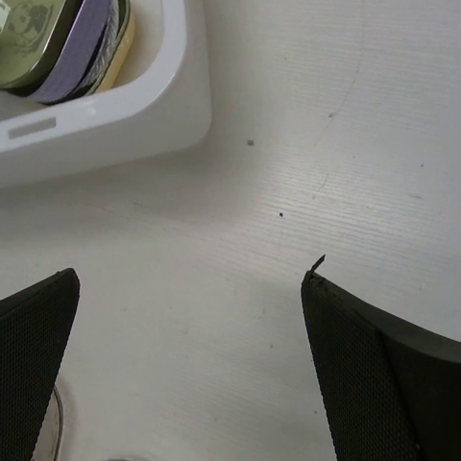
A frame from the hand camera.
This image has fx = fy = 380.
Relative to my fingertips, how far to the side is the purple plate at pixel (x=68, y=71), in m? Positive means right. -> -0.116
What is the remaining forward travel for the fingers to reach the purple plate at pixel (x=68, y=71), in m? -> 0.241
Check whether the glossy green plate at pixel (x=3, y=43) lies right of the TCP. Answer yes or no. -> No
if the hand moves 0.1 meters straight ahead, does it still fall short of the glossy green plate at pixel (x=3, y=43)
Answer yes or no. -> Yes
